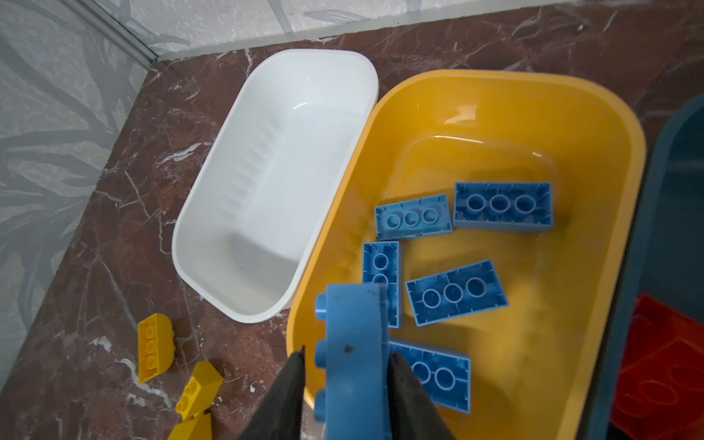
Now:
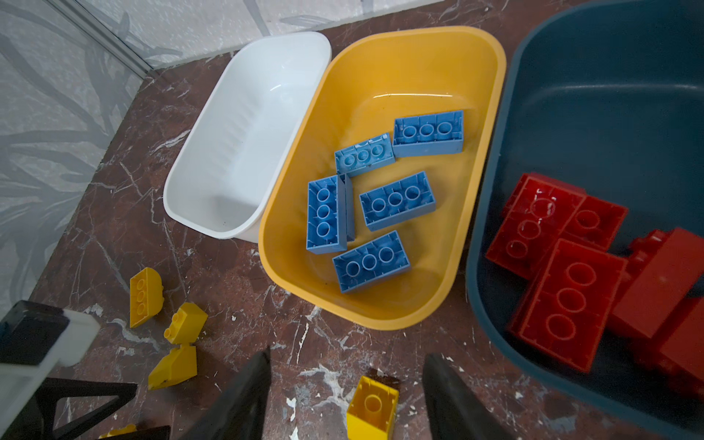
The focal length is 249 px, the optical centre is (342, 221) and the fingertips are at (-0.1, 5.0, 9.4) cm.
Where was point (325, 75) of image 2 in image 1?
[372, 116]
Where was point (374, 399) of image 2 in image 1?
out of view
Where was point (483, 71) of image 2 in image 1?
[590, 134]
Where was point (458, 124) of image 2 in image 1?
[544, 201]
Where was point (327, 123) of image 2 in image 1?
[370, 173]
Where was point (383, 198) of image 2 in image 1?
[437, 290]
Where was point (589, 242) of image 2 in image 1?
out of view
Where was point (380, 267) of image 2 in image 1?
[436, 389]
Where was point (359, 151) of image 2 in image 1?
[406, 212]
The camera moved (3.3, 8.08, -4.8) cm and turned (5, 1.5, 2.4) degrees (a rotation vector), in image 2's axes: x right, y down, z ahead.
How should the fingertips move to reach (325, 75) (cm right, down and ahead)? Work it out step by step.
In image 1: (372, 116)
Lens distortion: small
With the camera's turn undone = (372, 116) rotated by (-5, -1.5, -2.4) degrees = (361, 140)
Parallax in y = 140 - 75 = 65 px
Pixels from centre = 140 - 221 = -81 px
Depth = (focal length * move down - pixels from centre * move ahead) / parallax = (249 * 8.08 - (-81) * (-4.8)) / 65 = (2011.92 - 388.8) / 65 = 1623.12 / 65 = 25.0 cm
Right of the camera: about -1.7 cm
Down from the camera: about -13.8 cm
Offset = (right, down, depth) - fingertips = (-1.7, -13.8, 25.0) - (-0.1, 5.0, 9.4) = (-1.6, -18.8, 15.6) cm
Between the fingers? no
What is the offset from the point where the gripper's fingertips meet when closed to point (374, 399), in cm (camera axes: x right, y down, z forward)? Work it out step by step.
In image 1: out of view, so can't triangulate
Depth: about 19.2 cm
Right of the camera: about 2.5 cm
Down from the camera: about 12.9 cm
Offset = (right, down, depth) - fingertips = (2.5, 12.9, 19.2) - (-0.1, 5.0, 9.4) = (2.6, 7.9, 9.8) cm
Between the fingers? no
